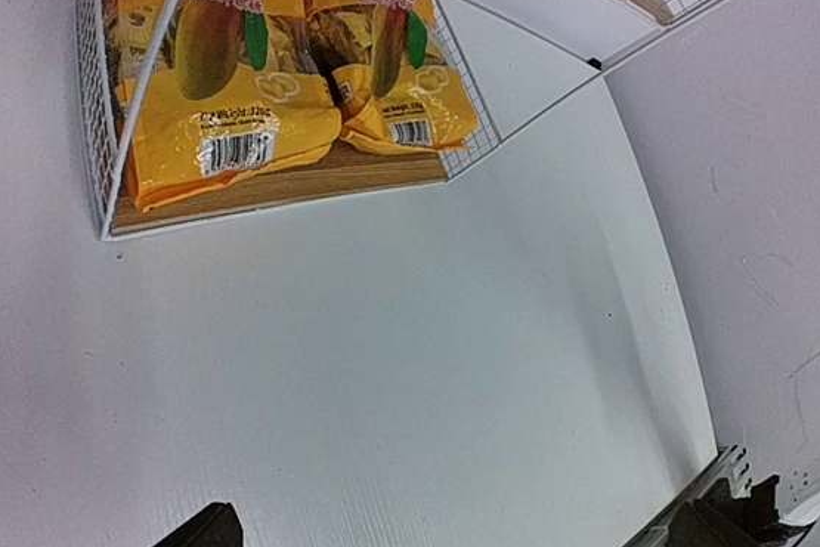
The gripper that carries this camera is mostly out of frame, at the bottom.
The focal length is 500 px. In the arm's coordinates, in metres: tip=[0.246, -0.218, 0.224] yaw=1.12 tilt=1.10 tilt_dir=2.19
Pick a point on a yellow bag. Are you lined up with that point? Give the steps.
Yellow bag: pixel (404, 99)
Where the gripper would land, going straight down: (190, 499)
Gap right in the image ≈ 0.079 m
Gap up in the image ≈ 0.289 m
Image right, in the arm's axes = (cos(yaw), sin(yaw)) = (cos(1.12), sin(1.12)) = (0.436, 0.900)
Image up, in the arm's axes = (-sin(yaw), cos(yaw)) = (-0.900, 0.436)
Move = gap right * image right + gap up * image up = 0.079 * (0.436, 0.900) + 0.289 * (-0.900, 0.436) = (-0.226, 0.197) m
New position = tip + move = (0.246, -0.218) + (-0.226, 0.197) = (0.020, -0.021) m
Distance to move = sqrt((-0.226)^2 + 0.197^2) = 0.300 m
Lined up (within 0.02 m)? 0.300 >= 0.02, so no
